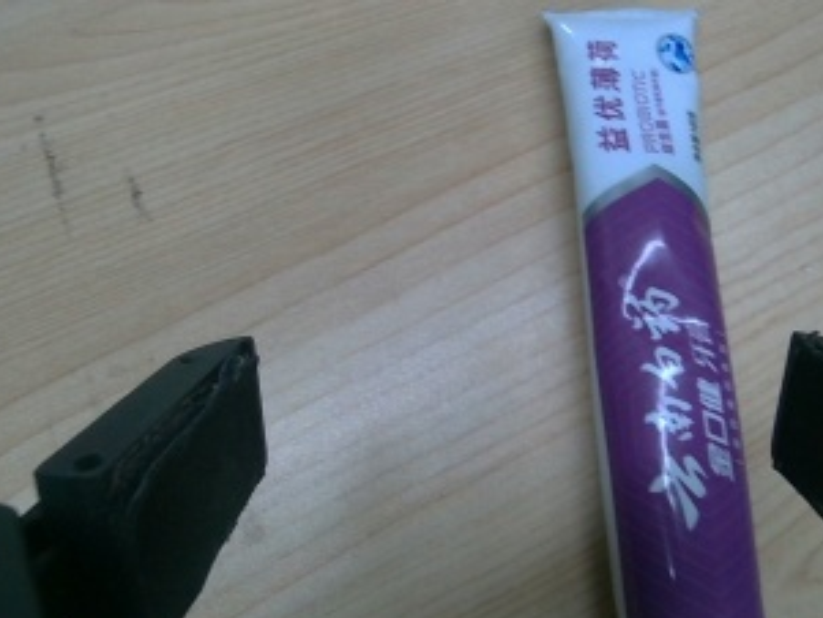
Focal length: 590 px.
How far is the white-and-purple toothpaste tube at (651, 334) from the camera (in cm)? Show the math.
Physical size ≈ 3.0 cm
Endpoints: (593, 341), (723, 326)
Size in the image = √((723 - 593)² + (341 - 326)²) = 131 px
Distance from the camera = focal length · physical size / size in the image = 590 · 3.0 / 131 = 13.5 cm
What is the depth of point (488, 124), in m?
0.174
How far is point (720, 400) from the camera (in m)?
0.131
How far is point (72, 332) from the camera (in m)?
0.158
